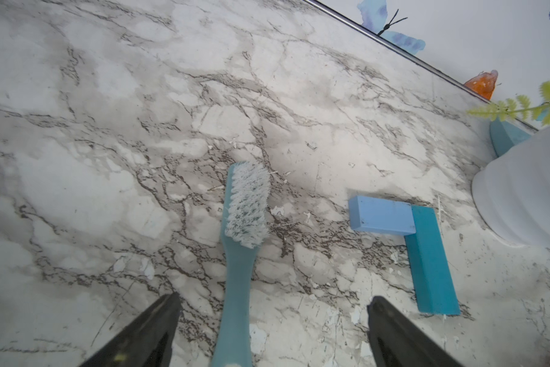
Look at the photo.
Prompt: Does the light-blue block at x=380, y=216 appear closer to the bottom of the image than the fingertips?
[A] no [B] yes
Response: [A] no

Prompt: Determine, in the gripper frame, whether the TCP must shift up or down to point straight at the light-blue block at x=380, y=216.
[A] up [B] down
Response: [B] down

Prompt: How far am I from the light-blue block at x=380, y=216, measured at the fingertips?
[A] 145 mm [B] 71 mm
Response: [A] 145 mm

